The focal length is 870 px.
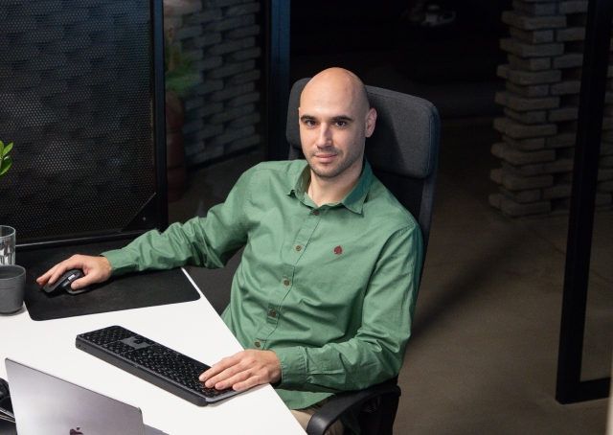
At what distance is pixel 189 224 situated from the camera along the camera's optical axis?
2.33 m

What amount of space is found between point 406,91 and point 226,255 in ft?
15.5

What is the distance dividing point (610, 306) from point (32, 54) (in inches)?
81.0

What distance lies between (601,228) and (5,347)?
197 centimetres

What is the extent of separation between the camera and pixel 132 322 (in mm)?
1970

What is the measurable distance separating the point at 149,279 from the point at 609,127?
1.58 m

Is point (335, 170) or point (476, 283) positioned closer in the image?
point (335, 170)

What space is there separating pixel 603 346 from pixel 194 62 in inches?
68.2

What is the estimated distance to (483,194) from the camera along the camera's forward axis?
16.6ft

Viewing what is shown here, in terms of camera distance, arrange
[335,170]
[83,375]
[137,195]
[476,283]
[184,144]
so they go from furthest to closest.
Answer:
[476,283] → [184,144] → [137,195] → [335,170] → [83,375]

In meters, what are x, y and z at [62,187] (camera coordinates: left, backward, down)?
(0.69, -2.45, -0.08)

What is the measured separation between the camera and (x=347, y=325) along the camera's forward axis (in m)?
2.05

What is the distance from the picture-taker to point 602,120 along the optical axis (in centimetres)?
278

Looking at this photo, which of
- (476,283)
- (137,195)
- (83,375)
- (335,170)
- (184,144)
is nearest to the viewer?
(83,375)

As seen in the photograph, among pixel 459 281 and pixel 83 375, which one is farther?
pixel 459 281

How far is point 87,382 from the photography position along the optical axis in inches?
67.1

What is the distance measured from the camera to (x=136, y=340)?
183cm

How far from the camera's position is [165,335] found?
6.27 feet

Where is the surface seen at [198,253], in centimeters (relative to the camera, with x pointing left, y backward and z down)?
(29, -233, 10)

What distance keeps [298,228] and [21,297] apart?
0.67 metres

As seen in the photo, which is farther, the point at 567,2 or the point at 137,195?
the point at 567,2

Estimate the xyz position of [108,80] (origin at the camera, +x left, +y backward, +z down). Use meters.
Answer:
(0.55, -2.41, -0.38)

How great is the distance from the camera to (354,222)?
6.79ft
